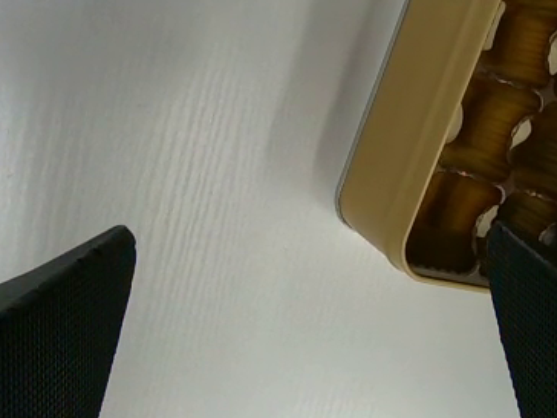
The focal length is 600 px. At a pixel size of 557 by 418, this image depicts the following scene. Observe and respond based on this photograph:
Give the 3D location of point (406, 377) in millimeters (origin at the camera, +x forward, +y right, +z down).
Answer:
(353, 74, 97)

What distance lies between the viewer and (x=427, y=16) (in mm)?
247

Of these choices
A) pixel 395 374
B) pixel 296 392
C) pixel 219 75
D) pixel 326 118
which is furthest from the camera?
pixel 395 374

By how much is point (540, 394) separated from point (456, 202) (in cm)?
17.5

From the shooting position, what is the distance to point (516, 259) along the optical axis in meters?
0.12

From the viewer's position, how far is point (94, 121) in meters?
0.23

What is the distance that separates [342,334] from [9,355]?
243mm

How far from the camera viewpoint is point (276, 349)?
1.013ft

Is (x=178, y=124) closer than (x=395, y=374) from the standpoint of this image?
Yes

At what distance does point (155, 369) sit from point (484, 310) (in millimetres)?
193

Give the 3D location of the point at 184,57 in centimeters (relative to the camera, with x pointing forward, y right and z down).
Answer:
(23.5, -3.7, -6.0)

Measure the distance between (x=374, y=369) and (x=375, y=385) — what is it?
11mm

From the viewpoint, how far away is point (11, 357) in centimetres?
9.4

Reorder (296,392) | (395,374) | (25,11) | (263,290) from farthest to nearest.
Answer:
(395,374) → (296,392) → (263,290) → (25,11)

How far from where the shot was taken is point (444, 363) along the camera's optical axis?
1.187 feet

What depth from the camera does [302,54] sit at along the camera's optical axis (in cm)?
25.2

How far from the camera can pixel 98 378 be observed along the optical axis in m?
0.13

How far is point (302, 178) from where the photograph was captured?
0.28 m

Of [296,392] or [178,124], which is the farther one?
[296,392]

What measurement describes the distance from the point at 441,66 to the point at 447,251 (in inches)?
3.44

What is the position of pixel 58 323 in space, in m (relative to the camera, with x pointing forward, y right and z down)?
(0.110, -0.039, 0.020)

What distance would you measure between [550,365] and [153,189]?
0.587 ft

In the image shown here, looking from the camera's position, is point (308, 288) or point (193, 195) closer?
point (193, 195)
